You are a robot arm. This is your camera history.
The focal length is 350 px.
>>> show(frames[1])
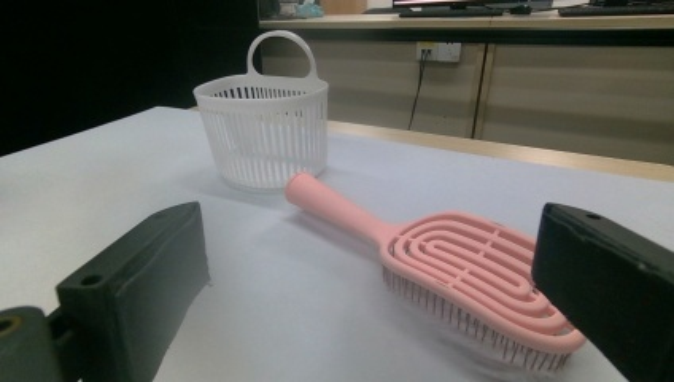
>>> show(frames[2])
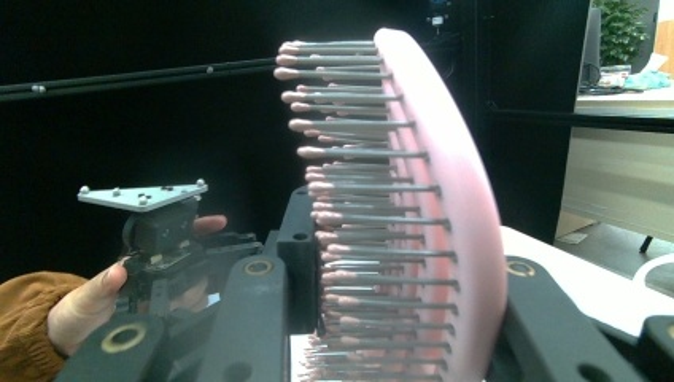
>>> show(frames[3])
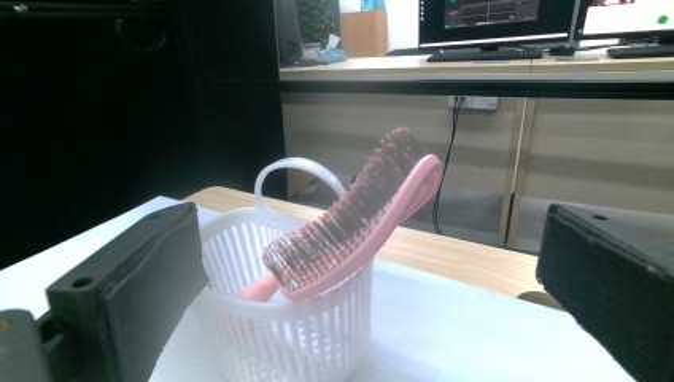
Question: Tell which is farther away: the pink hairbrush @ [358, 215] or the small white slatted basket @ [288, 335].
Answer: The small white slatted basket.

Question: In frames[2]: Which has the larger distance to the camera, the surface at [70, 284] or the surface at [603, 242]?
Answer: The surface at [603, 242].

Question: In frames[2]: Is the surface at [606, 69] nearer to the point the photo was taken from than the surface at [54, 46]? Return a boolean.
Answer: False

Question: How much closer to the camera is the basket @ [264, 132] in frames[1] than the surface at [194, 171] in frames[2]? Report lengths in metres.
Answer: 0.873 metres.

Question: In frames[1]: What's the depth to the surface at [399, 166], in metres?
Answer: 0.383 metres.

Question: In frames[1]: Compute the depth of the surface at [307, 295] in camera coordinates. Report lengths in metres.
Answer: 0.226 metres.

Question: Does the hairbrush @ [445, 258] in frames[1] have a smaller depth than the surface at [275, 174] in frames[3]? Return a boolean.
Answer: True

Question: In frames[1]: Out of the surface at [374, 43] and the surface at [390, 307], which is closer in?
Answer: The surface at [390, 307].

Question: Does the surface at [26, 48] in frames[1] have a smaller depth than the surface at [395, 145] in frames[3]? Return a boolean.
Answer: False

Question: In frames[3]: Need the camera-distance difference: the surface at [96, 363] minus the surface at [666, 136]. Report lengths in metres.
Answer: -0.991 metres.

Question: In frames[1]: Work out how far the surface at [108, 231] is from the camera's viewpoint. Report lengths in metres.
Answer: 0.300 metres.

